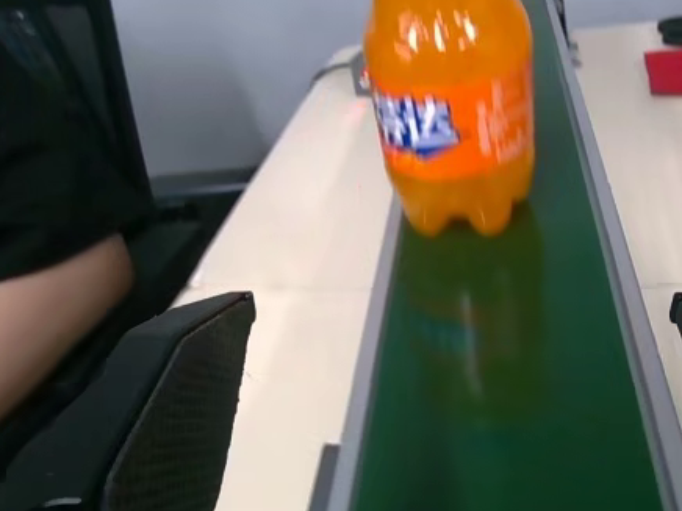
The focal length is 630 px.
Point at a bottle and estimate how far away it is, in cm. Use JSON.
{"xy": [446, 35], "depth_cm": 20.7}
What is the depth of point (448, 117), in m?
0.217
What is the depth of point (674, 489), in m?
0.146
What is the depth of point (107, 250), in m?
0.456
